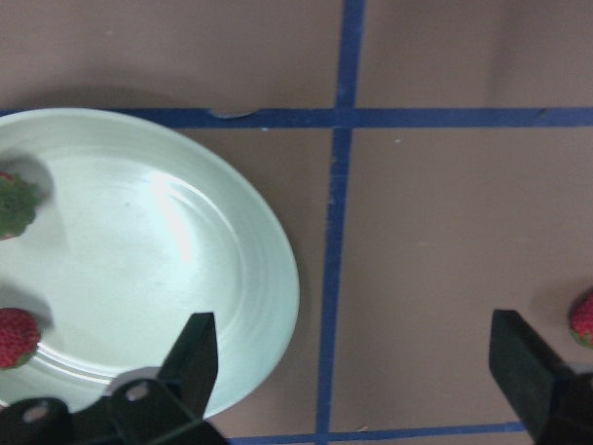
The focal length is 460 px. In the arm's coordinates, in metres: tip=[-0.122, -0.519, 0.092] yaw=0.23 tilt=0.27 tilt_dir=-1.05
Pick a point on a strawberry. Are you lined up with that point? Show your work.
Strawberry: at (20, 335)
Going straight down, the gripper lands at: (330, 206)
Gap right in the picture ≈ -0.165 m
Gap up in the picture ≈ -0.054 m
Picture right, in the arm's axes = (cos(yaw), sin(yaw)) = (cos(0.23), sin(0.23)) = (0.974, 0.228)
Picture up, in the arm's axes = (-sin(yaw), cos(yaw)) = (-0.228, 0.974)
Move = gap right × picture right + gap up × picture up = -0.165 × (0.974, 0.228) + (-0.054) × (-0.228, 0.974) = (-0.148, -0.090) m
New position = tip + move = (-0.122, -0.519) + (-0.148, -0.090) = (-0.270, -0.609) m
Length of the move = √((-0.148)² + (-0.090)²) = 0.173 m
Lined up (within 0.02 m)? 0.173 ≥ 0.02, so no
